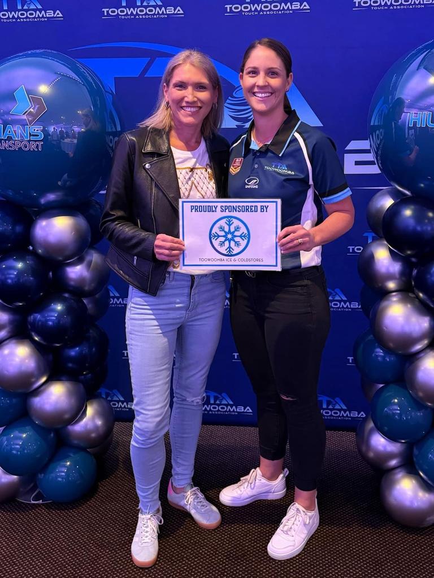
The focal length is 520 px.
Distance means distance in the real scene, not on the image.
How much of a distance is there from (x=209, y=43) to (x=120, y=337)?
64.6 inches

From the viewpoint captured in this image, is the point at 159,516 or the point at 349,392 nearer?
the point at 159,516

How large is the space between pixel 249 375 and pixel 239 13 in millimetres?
1739

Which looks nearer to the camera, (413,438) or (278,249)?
(278,249)

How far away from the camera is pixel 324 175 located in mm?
1655

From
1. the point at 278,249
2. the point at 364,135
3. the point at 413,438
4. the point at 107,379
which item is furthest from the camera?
the point at 107,379

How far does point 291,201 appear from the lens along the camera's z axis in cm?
168

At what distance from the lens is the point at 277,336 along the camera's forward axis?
69.6 inches

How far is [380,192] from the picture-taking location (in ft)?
6.81

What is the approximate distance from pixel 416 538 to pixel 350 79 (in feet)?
6.75

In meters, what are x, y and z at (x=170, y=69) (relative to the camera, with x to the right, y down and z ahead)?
(-0.15, -0.71, 1.68)

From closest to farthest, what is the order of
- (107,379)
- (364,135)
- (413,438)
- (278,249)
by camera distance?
(278,249) → (413,438) → (364,135) → (107,379)

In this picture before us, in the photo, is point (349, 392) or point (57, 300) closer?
point (57, 300)

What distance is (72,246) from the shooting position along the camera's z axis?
1.96m

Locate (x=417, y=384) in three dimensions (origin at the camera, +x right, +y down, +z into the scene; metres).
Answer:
(0.74, 0.35, 1.89)

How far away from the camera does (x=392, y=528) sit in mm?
2070

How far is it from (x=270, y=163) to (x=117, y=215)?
527 mm

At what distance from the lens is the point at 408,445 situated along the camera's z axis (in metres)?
2.07

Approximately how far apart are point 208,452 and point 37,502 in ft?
2.82

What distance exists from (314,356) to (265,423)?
48 centimetres

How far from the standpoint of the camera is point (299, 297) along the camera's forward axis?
173cm

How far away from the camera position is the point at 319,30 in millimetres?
2471

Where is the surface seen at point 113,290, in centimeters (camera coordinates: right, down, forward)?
(-59, 1, 294)
